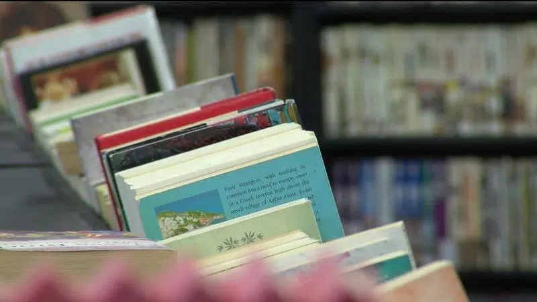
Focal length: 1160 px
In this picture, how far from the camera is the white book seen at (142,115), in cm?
93.2cm

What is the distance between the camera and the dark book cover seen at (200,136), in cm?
78.2cm

